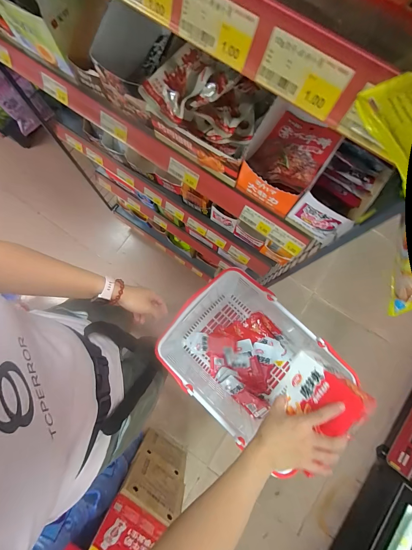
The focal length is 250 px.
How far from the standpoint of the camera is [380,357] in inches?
51.84

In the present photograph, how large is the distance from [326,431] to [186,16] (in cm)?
54.2

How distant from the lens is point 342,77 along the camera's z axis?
163 millimetres

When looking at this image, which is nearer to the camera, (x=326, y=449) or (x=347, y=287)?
(x=326, y=449)

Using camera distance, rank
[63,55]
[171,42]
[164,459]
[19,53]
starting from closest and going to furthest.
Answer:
[171,42] < [63,55] < [19,53] < [164,459]

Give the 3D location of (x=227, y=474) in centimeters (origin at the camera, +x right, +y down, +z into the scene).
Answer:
(3.2, 29.3, 36.4)

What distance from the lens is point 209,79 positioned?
0.318 meters

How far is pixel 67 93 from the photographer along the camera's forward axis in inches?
17.75

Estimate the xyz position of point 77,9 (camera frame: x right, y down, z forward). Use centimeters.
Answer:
(-18.6, -38.4, 35.8)

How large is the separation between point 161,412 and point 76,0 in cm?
138.0

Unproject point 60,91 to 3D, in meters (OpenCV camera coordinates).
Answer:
(-0.267, -0.338, 0.456)

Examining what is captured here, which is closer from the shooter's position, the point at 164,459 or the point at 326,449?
the point at 326,449

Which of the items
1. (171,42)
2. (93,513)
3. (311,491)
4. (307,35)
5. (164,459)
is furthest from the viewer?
(311,491)

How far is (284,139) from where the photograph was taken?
0.381 m

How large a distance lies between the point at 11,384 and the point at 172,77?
1.259ft

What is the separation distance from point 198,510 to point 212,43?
19.98 inches

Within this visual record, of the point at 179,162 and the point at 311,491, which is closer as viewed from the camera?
the point at 179,162

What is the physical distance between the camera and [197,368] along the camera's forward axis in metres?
0.789

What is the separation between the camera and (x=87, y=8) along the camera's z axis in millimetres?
357

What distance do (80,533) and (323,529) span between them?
1216mm

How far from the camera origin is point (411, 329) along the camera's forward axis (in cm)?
122.4

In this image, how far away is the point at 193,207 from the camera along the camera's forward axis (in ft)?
2.057

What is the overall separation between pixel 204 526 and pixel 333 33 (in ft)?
1.635
